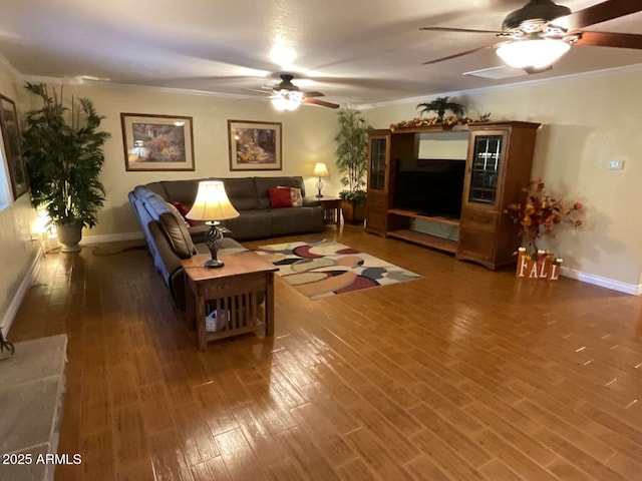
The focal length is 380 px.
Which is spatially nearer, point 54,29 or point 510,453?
point 510,453

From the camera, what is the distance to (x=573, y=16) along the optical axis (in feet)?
6.03

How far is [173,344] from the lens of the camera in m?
2.83

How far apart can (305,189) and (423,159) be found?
2.59 meters

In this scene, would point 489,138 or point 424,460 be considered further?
point 489,138

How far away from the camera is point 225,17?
8.45 feet

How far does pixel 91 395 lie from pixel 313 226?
4.57 meters

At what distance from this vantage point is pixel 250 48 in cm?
331

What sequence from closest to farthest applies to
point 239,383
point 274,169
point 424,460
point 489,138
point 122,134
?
point 424,460 → point 239,383 → point 489,138 → point 122,134 → point 274,169

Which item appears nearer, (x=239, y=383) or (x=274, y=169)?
(x=239, y=383)

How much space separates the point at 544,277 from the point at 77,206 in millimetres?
5979

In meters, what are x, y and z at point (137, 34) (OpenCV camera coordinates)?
(-1.42, -1.60, 2.95)

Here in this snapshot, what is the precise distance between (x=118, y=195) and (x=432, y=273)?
4.76 metres

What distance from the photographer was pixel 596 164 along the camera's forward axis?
4168 millimetres

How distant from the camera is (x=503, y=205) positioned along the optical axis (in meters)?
4.59

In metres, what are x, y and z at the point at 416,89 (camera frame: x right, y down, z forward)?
(1.38, -2.17, 5.47)

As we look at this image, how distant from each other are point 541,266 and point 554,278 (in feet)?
0.64

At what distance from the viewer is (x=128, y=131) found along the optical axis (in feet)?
18.7

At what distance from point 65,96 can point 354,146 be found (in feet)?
15.6

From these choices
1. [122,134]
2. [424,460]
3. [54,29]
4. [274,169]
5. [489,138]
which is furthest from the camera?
[274,169]

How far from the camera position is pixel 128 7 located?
240 centimetres

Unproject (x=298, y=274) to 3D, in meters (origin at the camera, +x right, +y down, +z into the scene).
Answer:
(-0.26, 0.39, 4.40)

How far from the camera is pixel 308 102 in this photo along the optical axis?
15.8ft
